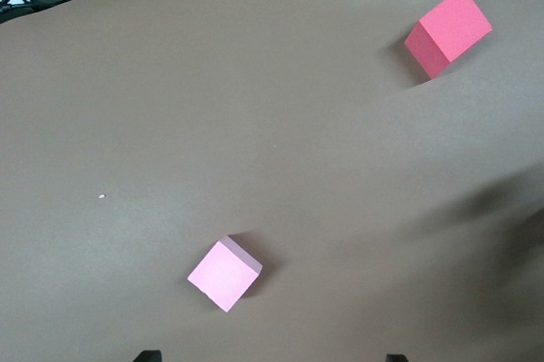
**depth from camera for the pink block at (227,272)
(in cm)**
roughly 44.2cm

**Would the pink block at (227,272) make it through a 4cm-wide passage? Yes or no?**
no

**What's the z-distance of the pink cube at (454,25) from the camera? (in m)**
roughly 0.421m

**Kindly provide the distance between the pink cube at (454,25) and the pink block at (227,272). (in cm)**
roughly 38.1cm

